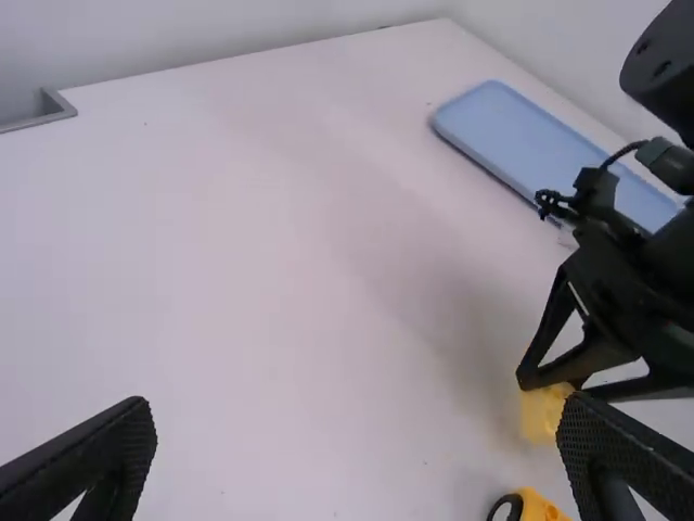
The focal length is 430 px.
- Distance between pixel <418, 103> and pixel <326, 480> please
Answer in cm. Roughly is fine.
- 47 cm
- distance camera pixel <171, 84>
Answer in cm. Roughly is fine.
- 38 cm
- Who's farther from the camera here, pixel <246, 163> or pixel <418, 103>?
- pixel <418, 103>
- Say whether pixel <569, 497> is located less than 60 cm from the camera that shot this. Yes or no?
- yes
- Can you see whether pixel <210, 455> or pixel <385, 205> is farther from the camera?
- pixel <385, 205>
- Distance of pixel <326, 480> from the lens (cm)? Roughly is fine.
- 22 cm
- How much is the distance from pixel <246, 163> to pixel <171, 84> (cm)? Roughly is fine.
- 12 cm
